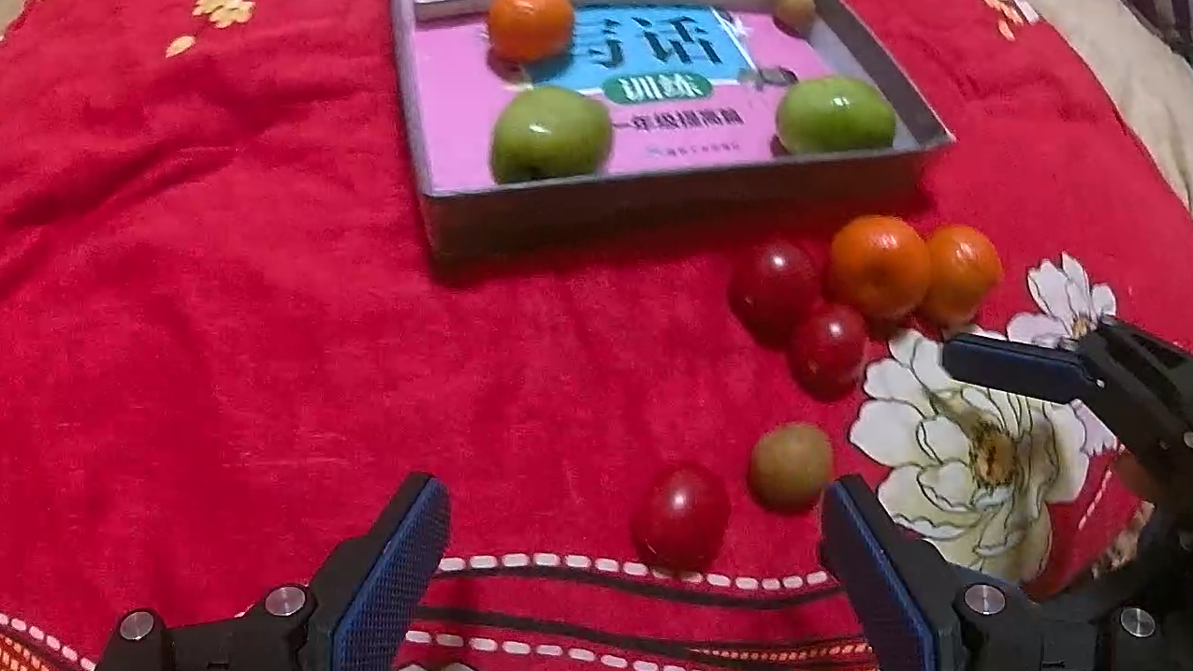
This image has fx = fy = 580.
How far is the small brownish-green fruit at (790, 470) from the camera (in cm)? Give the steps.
Actual size: about 2.9 cm
Edge pixels: (786, 512), (796, 422)
Size in the image = sqrt((796 - 786)^2 + (512 - 422)^2) = 91 px
Depth = focal length * actual size / size in the image = 580 * 2.9 / 91 = 18.5 cm
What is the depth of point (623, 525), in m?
0.165
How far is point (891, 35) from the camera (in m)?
0.310
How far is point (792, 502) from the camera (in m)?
0.175
